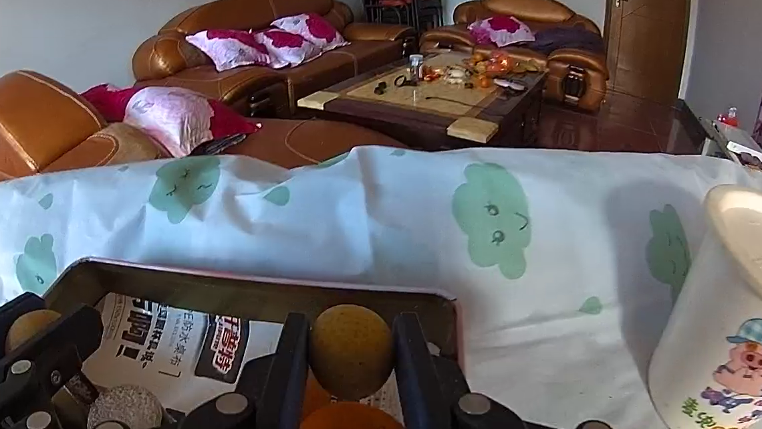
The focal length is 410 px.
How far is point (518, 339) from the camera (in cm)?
19.1
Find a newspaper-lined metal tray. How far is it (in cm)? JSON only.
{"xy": [239, 285], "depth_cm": 18.0}
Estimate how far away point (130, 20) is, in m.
2.11
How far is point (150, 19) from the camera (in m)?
2.23
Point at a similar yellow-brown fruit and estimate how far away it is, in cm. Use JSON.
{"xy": [351, 355], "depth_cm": 10.5}
